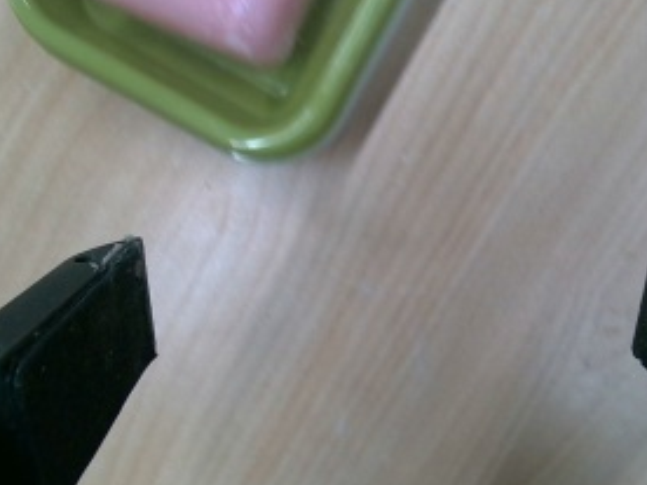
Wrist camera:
Question: distance from camera to the point at <350, 205>? Roughly is fine.
Answer: The depth at the point at <350, 205> is 161 mm.

Question: The point at <591, 153> or the point at <378, 481>: which one is nearer the camera?
Answer: Of the point at <591, 153> and the point at <378, 481>, the shallower in depth is the point at <591, 153>.

Question: Find out if the point at <390, 153> is farther than 69 mm from the camera
Answer yes or no.
Answer: Yes.

